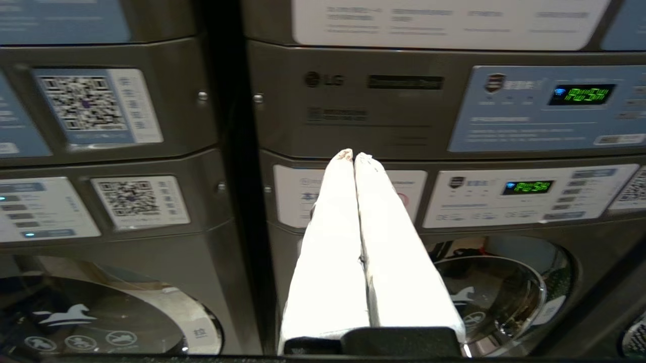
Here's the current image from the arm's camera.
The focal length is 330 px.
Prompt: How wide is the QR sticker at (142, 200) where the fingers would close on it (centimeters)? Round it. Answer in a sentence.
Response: The span of the QR sticker at (142, 200) from edge to edge is 10 centimeters.

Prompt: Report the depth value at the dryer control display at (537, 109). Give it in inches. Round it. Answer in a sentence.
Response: Seen from the camera, the dryer control display at (537, 109) lies at a depth of 14 inches.

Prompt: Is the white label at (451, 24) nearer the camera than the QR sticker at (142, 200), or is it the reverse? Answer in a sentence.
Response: From the camera's viewpoint, the closer of the white label at (451, 24) and the QR sticker at (142, 200) is the white label.

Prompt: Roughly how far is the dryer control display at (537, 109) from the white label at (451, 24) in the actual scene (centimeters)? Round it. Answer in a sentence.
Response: From the dryer control display at (537, 109) to the white label at (451, 24) it is 15 centimeters.

